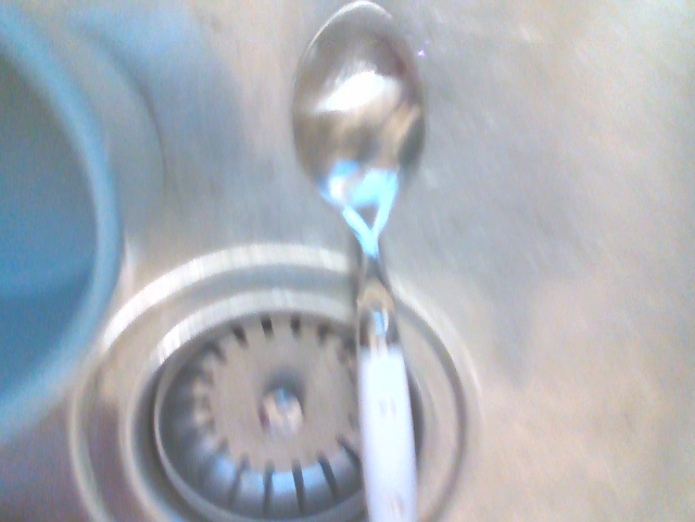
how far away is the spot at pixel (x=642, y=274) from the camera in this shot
20.0 centimetres or so.
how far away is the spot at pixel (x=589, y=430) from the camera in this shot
21.0 centimetres or so.
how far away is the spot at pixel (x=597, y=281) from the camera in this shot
20.0 centimetres or so.
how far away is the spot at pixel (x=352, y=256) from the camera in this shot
19.5 centimetres or so.
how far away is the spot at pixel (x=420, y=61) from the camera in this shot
18.3 centimetres or so.
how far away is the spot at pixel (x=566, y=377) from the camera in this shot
20.6 centimetres or so.
